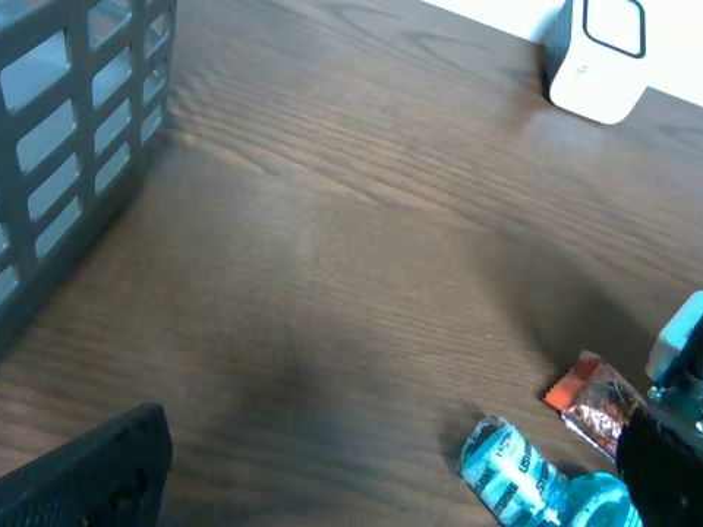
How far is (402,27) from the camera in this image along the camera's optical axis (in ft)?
1.489

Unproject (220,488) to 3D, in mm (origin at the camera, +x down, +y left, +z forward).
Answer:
(87, 50, 188)

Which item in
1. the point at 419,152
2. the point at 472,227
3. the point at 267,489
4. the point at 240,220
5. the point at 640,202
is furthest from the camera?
the point at 640,202

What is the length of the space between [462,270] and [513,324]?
45 millimetres

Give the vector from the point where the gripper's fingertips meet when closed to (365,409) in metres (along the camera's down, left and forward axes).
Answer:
(0.034, 0.001, 0.127)

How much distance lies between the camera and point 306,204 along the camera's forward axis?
288mm

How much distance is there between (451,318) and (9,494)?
0.225 metres

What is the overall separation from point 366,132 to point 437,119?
0.071 metres

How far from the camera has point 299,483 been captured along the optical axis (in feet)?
0.643

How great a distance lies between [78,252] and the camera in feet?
0.737

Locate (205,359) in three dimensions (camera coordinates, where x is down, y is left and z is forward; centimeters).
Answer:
(4.3, 6.4, 21.7)

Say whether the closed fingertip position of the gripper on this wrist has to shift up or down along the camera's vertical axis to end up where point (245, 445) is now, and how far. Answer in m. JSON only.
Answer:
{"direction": "down", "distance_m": 0.041}

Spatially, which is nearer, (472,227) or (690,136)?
(472,227)

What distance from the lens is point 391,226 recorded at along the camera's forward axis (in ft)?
0.973

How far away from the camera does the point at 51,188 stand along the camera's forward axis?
18.9cm

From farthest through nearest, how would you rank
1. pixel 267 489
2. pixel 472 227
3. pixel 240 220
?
1. pixel 472 227
2. pixel 240 220
3. pixel 267 489

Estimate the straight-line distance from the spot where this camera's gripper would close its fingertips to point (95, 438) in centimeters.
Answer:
5.2

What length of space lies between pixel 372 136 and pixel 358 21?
0.528ft

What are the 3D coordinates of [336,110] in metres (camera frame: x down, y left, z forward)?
(-0.112, 0.011, 0.351)

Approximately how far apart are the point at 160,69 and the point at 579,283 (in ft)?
0.913

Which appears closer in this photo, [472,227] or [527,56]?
[472,227]

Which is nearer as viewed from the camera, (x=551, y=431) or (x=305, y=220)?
(x=551, y=431)

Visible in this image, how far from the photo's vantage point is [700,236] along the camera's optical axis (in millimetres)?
390

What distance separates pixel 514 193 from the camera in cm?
35.0

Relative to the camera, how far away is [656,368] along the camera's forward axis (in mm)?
177

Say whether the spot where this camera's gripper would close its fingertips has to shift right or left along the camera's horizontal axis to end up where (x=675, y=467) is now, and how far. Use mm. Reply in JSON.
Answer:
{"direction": "right", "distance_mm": 46}

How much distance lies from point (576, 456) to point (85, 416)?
226 millimetres
